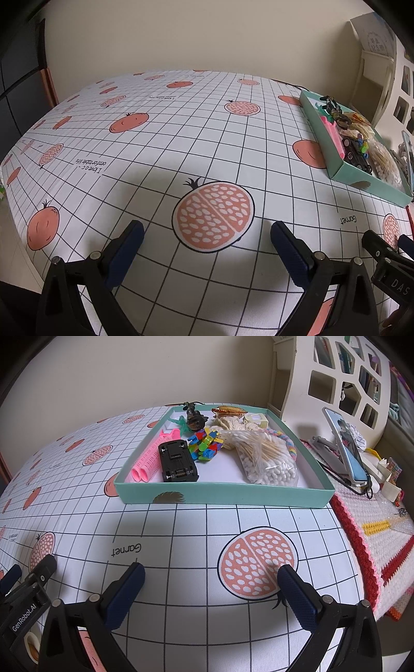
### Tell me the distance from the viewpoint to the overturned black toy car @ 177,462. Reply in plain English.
Roughly 15.7 centimeters.

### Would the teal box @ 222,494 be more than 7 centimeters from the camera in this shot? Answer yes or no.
Yes

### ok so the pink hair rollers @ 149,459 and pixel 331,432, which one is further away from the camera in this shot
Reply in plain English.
Pixel 331,432 is more distant.

